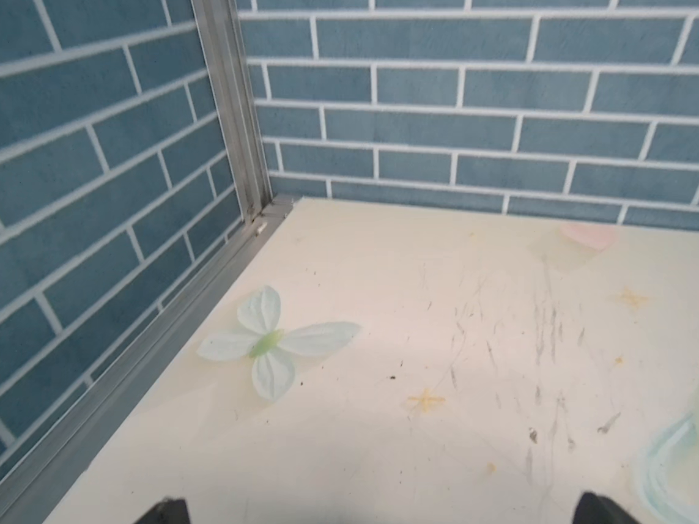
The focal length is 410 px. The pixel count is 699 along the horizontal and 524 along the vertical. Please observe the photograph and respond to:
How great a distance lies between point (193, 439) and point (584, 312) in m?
0.282

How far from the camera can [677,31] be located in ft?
1.020

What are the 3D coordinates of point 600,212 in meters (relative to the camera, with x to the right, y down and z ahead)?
(0.261, -0.047, 0.404)

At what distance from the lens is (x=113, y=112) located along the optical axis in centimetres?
33.3

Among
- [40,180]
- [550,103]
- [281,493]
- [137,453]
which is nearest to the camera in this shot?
[281,493]

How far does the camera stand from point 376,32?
1.264ft

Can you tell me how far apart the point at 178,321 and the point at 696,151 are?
0.485m

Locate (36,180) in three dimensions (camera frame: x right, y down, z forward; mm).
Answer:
(-200, -50, 284)

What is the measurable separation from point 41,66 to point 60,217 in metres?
0.091

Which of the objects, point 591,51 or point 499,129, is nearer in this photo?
point 591,51

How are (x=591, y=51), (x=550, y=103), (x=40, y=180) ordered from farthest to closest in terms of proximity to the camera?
(x=550, y=103)
(x=591, y=51)
(x=40, y=180)

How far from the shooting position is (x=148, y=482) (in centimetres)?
23.3

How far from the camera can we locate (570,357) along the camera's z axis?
268 mm

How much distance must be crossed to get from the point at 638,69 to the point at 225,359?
40.2cm

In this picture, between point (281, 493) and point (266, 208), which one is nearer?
point (281, 493)

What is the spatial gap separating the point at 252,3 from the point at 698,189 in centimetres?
46.2

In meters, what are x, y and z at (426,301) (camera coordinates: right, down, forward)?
(0.063, 0.030, 0.327)

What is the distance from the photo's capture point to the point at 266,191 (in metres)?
0.505

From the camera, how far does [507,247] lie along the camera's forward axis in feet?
1.240

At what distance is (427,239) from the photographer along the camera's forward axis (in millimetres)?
399

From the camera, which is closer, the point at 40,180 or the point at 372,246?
the point at 40,180

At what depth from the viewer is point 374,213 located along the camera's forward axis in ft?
1.459

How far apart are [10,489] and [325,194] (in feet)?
1.168
